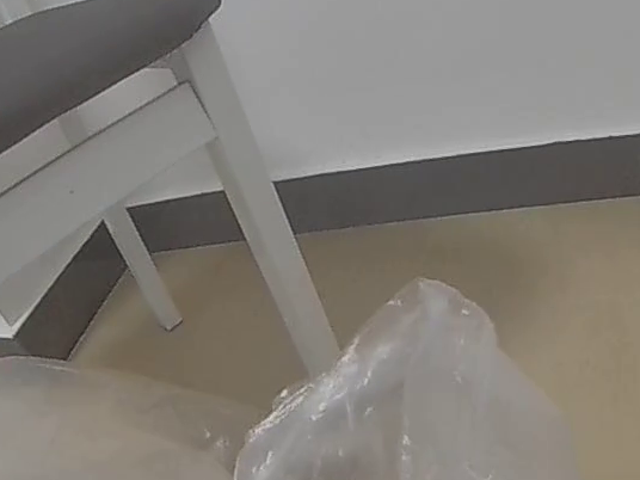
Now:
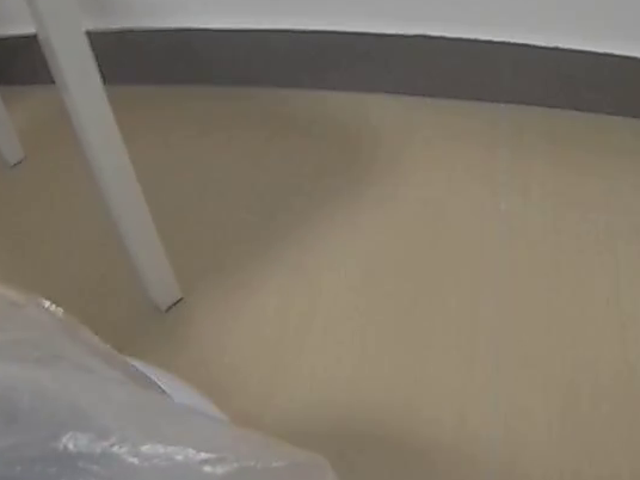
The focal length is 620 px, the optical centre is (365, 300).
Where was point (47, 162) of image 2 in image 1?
[207, 321]
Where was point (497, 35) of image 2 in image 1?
[629, 128]
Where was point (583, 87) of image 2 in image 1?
out of view
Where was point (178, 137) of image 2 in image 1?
[334, 280]
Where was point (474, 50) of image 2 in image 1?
[609, 147]
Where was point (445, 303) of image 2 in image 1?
out of view
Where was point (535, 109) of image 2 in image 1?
out of view
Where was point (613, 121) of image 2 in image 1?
out of view
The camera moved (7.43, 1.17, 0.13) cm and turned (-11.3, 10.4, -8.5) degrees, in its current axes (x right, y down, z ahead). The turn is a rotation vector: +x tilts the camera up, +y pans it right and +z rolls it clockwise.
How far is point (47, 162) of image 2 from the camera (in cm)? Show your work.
Match in image 1: (207, 321)
Lens distortion: too large to triangulate
Depth ≈ 75.8 cm
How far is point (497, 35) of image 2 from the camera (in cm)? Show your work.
Match in image 1: (629, 128)
Lens distortion: too large to triangulate
Depth ≈ 72.9 cm
